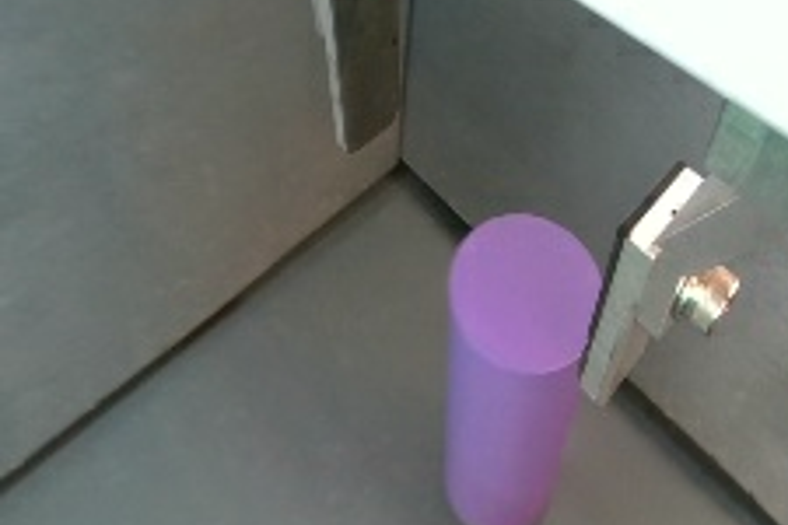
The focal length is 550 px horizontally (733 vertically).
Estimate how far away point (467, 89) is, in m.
0.32
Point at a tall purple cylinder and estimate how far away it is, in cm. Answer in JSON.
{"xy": [523, 292], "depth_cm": 17.5}
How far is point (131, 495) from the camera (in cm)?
24.9
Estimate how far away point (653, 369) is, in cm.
26.1
